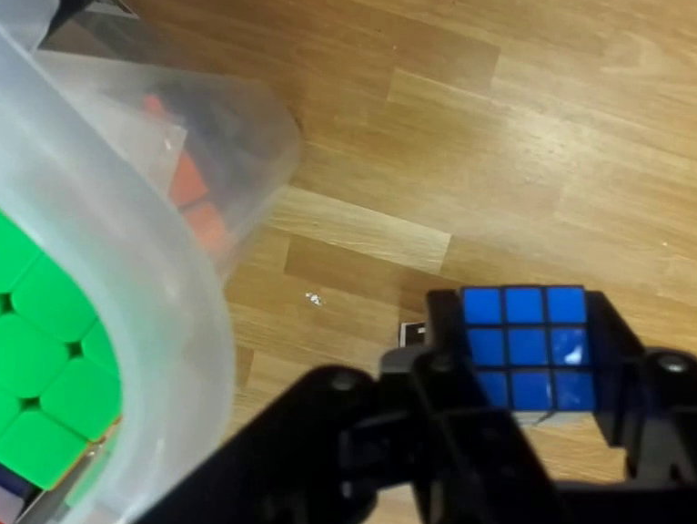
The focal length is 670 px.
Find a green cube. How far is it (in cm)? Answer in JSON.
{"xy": [37, 449], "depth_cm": 16.7}
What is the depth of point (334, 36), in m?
0.37
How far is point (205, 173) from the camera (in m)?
0.22
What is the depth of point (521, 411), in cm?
14.9
